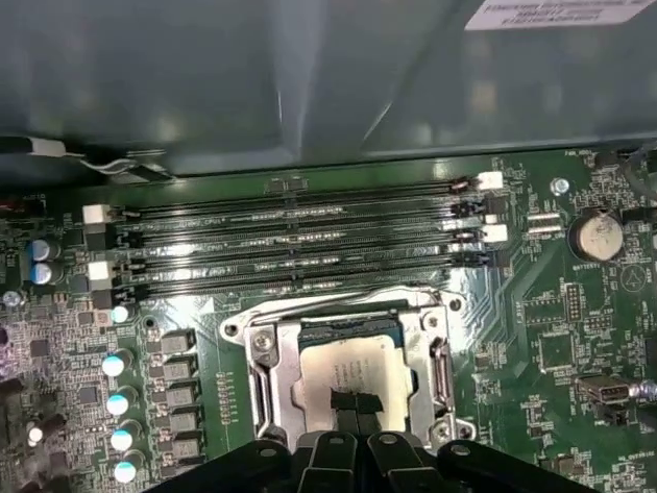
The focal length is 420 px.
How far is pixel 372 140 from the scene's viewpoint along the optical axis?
0.475 feet

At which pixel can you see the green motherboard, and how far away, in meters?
[560,341], 0.183 meters

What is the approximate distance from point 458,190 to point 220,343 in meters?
0.117

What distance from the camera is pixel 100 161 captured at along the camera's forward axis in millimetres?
143

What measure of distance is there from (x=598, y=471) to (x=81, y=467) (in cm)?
22.4

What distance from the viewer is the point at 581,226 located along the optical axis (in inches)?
7.01

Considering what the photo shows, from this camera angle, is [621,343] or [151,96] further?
[621,343]

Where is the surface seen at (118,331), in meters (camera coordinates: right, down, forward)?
(-0.085, 0.035, 0.165)

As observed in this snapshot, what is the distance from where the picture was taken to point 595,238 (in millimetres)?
178

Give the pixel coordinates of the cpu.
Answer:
[346, 367]

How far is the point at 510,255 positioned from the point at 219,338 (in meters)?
0.129

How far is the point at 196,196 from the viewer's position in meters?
0.167

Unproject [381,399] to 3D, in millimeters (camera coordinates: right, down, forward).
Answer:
(21, 62, 167)

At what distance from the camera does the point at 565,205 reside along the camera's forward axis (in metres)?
0.183

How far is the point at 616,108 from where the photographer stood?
0.438 ft

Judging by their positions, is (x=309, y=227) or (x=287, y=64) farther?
(x=309, y=227)

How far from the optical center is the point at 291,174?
0.171 metres

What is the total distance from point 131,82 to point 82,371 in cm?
12.7

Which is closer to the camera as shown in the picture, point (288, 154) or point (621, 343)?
point (288, 154)
